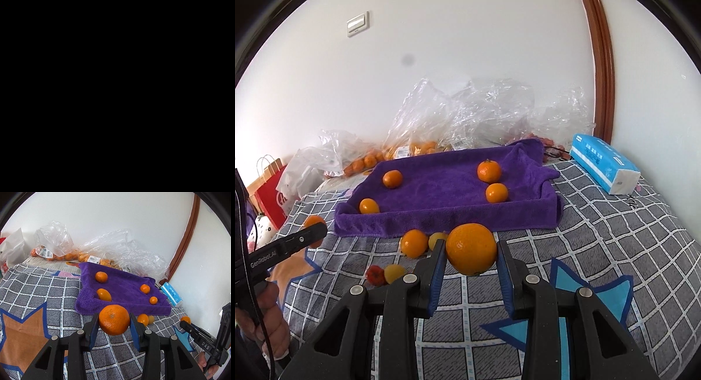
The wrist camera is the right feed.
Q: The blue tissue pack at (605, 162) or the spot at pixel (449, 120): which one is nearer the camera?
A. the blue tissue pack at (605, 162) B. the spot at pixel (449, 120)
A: A. the blue tissue pack at (605, 162)
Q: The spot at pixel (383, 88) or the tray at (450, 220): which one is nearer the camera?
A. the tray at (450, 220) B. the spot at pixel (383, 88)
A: A. the tray at (450, 220)
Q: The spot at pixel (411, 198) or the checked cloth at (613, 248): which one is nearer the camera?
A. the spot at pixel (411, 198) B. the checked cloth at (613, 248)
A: B. the checked cloth at (613, 248)
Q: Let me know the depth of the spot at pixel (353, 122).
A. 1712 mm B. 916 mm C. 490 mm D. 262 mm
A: C. 490 mm
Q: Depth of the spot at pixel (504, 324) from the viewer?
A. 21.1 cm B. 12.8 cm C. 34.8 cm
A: B. 12.8 cm
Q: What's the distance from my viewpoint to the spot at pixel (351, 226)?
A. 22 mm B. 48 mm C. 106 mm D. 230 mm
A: D. 230 mm
